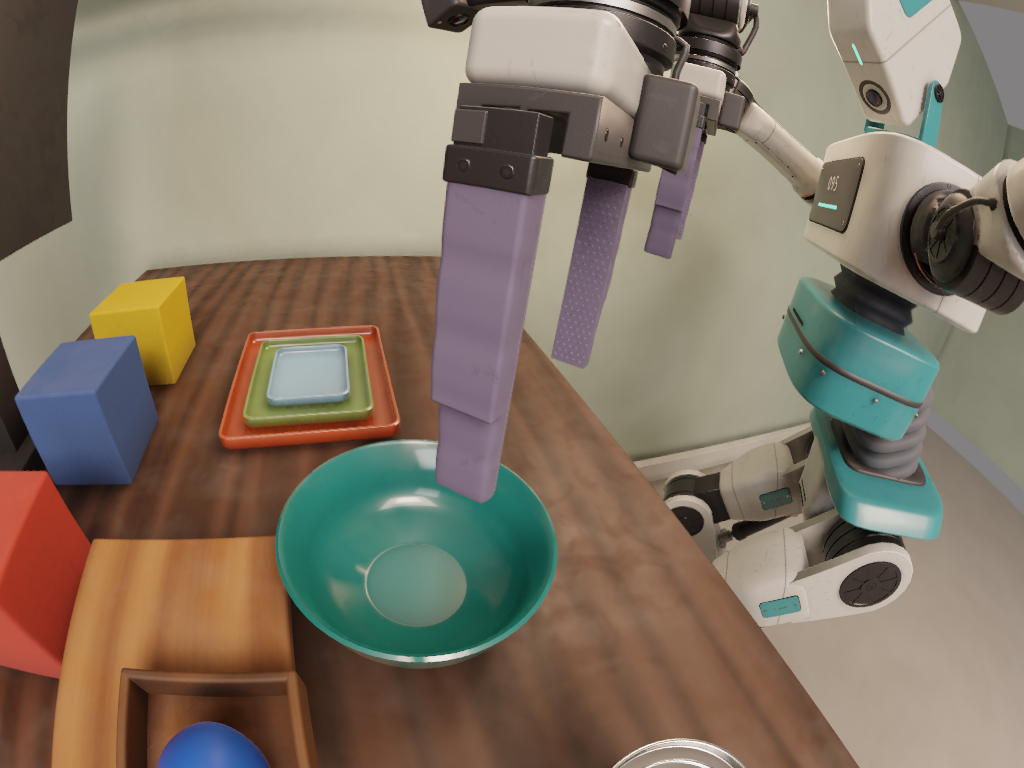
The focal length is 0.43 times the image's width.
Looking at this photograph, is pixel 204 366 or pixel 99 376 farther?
pixel 204 366

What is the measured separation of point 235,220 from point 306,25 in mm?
379

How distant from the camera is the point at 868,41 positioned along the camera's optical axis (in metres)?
0.26

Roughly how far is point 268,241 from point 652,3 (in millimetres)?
798

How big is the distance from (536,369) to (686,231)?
2.499 ft

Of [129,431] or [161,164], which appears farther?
[161,164]

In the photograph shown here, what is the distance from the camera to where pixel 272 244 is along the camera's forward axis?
2.358 ft

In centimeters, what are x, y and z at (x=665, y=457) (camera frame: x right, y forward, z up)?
(54.0, 147.3, -25.8)

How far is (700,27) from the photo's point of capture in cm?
28.2

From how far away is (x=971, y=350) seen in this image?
87.84 inches

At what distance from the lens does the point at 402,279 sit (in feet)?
2.33

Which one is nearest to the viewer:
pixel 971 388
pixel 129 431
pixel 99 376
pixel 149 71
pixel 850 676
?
pixel 99 376

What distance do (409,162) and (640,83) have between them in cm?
71.4

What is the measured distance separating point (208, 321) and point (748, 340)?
1486 millimetres

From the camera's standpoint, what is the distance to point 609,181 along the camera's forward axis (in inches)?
8.92

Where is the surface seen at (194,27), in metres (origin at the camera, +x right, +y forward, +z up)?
(-0.547, 0.436, 0.614)

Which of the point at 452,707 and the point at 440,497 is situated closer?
the point at 452,707

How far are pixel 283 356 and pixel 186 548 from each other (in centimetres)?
28.5

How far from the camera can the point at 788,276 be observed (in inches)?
49.50

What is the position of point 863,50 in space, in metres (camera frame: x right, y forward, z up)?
(0.395, 0.278, 0.375)

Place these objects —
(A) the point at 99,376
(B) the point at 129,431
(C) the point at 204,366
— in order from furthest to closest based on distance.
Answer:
1. (C) the point at 204,366
2. (B) the point at 129,431
3. (A) the point at 99,376

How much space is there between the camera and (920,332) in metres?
2.08

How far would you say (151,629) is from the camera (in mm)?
136
